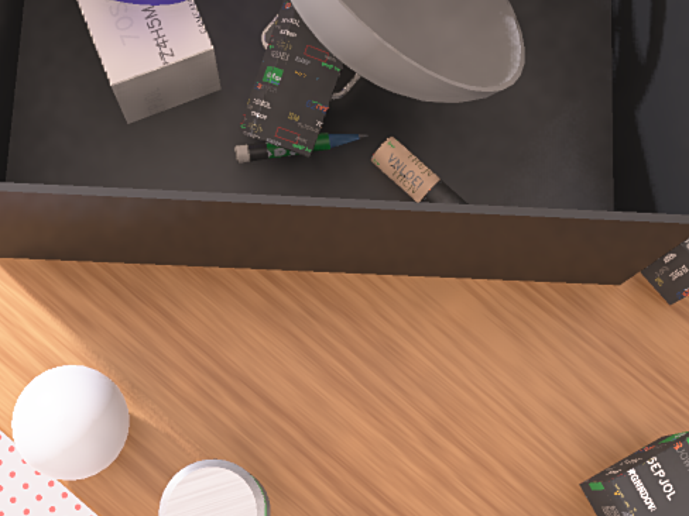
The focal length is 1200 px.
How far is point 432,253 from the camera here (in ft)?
2.280

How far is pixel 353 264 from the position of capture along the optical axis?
28.97 inches

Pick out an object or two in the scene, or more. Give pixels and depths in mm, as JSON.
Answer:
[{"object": "can", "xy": [213, 512], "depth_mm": 600}, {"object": "ball", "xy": [71, 422], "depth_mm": 673}]

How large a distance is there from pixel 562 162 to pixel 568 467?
0.196m

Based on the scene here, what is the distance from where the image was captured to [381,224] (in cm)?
63.1

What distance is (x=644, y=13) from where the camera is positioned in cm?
72.2

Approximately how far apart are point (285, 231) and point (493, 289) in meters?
0.172

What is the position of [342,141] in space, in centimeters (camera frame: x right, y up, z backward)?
(-0.1, 7.5, -77.1)

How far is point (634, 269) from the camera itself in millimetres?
720

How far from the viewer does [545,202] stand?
30.54 inches

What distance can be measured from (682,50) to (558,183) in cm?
15.6

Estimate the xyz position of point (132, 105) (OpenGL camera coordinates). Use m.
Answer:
(-0.132, 0.095, -0.746)

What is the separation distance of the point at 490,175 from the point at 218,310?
0.645 feet

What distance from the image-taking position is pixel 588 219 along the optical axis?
60.2cm

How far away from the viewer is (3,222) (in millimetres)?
659
